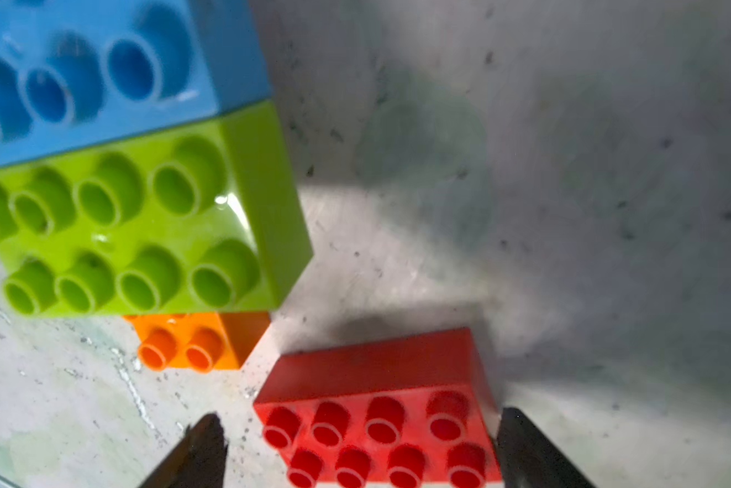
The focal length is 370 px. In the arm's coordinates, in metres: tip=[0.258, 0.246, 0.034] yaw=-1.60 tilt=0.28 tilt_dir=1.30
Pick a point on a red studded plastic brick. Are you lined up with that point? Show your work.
Red studded plastic brick: at (378, 422)
Where the gripper would land: (354, 424)
Gap right in the picture ≈ 0.006 m
Gap up in the picture ≈ 0.003 m
Picture right, in the arm's axes = (cos(yaw), sin(yaw)) = (cos(-1.60), sin(-1.60)) = (-0.029, -1.000)
Picture up, in the arm's axes = (-sin(yaw), cos(yaw)) = (1.000, -0.029)
Move = gap right · picture right + gap up · picture up = 0.006 · (-0.029, -1.000) + 0.003 · (1.000, -0.029) = (0.003, -0.006) m
Target = tip + move = (0.258, 0.246) + (0.003, -0.006) = (0.261, 0.240) m
Length of the move = √(0.003² + (-0.006)²) = 0.007 m
Lined up (within 0.02 m)? 0.007 < 0.02, so yes
